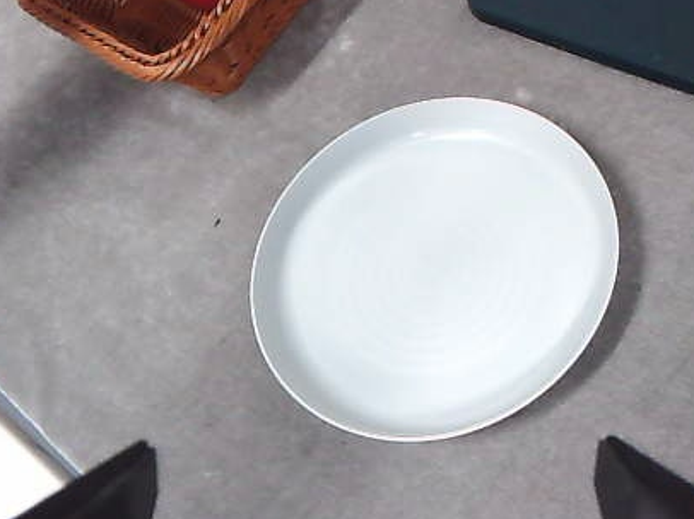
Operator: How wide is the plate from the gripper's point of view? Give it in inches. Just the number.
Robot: 7.3
